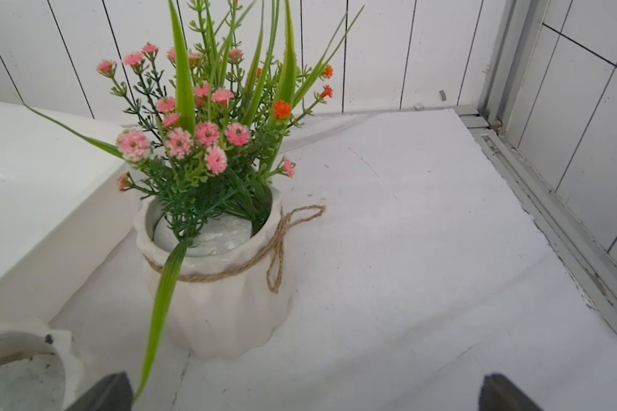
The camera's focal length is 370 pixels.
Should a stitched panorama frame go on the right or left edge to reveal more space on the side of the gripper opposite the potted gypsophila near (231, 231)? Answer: right
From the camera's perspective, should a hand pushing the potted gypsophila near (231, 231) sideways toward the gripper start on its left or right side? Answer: left
